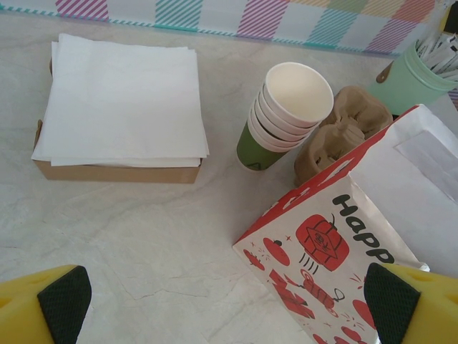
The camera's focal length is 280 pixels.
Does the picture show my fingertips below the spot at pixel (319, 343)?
No.
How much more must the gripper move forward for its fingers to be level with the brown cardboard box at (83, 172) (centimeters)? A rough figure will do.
Still 26 centimeters.
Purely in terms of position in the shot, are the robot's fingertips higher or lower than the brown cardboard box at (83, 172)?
The robot's fingertips are lower in the shot.
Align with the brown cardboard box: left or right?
Should be left.
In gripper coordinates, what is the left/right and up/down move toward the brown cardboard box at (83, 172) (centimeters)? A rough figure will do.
It's 18 centimeters to the left and 9 centimeters down.
